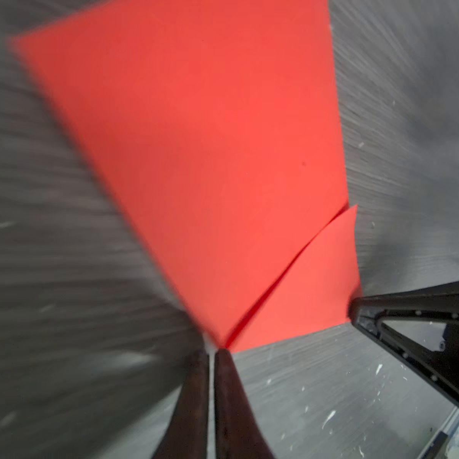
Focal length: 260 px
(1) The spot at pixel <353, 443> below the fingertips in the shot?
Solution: Yes.
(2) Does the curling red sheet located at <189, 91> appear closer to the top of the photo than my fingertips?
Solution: Yes.
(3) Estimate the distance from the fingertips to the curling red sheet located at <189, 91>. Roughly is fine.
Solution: Close to 9 centimeters.
